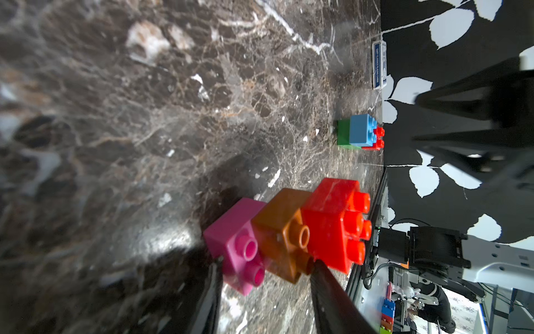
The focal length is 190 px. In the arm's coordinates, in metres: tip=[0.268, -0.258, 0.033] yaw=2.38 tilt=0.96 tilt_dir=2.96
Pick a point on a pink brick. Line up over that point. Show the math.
Pink brick: pixel (229, 235)
Going straight down, the gripper lands at: (262, 268)
Offset right in the image ≈ -0.016 m
Offset up in the image ≈ 0.018 m
Image right, in the arm's axes = (cos(yaw), sin(yaw)) = (cos(2.38), sin(2.38)) = (-0.724, 0.690)
Image up, in the arm's axes = (-sin(yaw), cos(yaw)) = (-0.690, -0.724)
Move = offset right × image right + offset up × image up = -0.016 × (-0.724, 0.690) + 0.018 × (-0.690, -0.724) = (-0.001, -0.024) m
New position = tip + move = (0.268, -0.258) + (-0.001, -0.024) = (0.267, -0.282) m
Length of the move = √((-0.001)² + (-0.024)²) = 0.024 m
Lined up before moving (within 0.02 m)? 0.024 ≥ 0.02, so no
